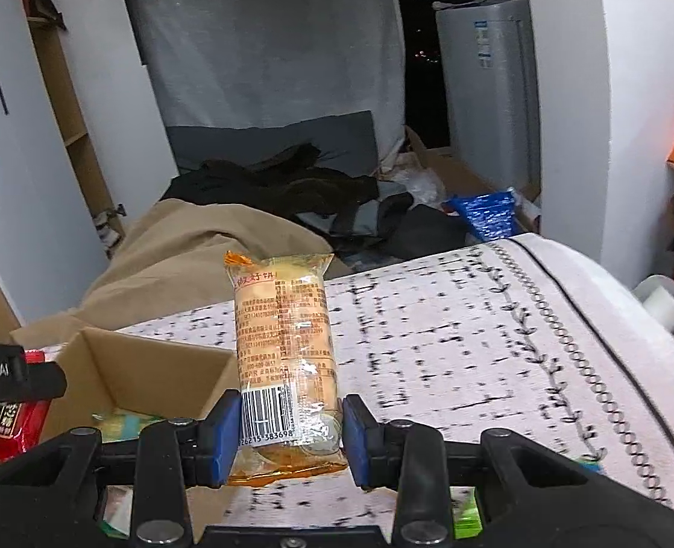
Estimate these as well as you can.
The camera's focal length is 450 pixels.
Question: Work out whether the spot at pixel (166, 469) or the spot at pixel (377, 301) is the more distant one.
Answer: spot at pixel (377, 301)

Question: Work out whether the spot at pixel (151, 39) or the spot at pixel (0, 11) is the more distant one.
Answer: spot at pixel (151, 39)

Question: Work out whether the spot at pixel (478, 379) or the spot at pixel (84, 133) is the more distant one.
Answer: spot at pixel (84, 133)

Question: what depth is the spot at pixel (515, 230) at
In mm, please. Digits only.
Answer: 1090

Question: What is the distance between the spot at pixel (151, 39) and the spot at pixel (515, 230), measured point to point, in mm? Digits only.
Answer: 1550

